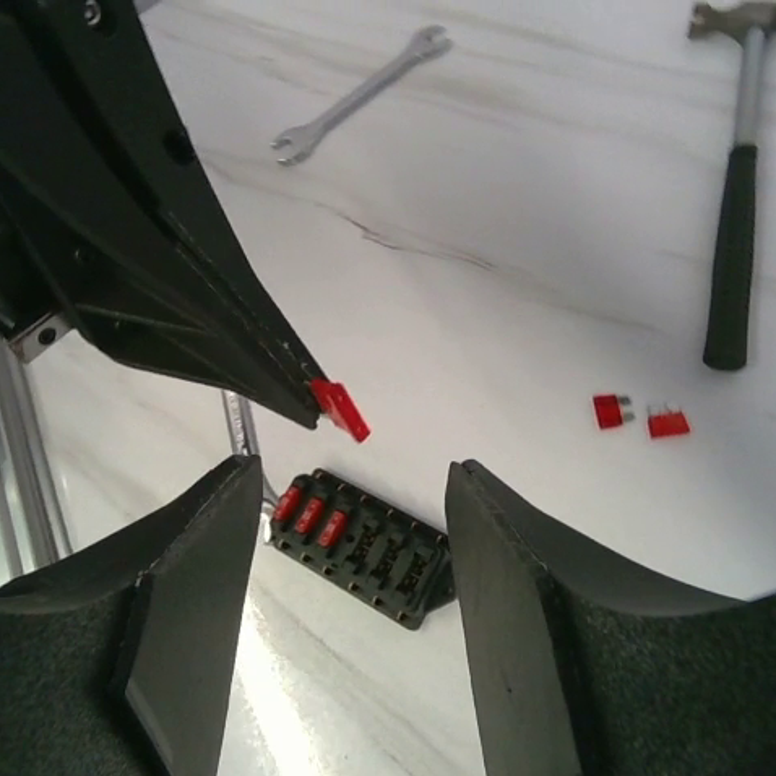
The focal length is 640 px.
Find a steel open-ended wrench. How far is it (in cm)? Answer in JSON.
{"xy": [431, 41], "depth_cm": 47.6}
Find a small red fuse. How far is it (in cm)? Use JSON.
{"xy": [286, 507], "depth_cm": 33.9}
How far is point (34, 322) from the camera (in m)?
0.20
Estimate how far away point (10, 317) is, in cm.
19.3
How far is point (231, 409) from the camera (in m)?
0.41
